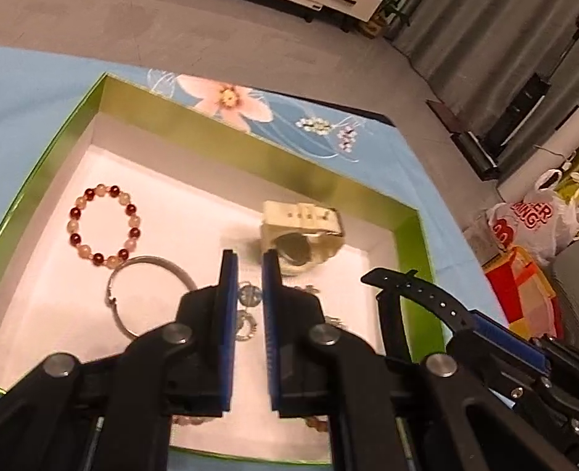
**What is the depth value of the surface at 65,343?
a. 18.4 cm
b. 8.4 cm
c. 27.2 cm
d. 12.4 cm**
a.

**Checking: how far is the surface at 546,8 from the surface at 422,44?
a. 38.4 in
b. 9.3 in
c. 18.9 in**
a.

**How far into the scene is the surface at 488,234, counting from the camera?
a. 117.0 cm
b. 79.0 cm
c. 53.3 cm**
a.

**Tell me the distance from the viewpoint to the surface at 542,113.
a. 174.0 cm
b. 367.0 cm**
a.

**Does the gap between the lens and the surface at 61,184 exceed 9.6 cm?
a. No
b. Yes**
b.

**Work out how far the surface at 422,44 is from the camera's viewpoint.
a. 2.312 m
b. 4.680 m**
a.

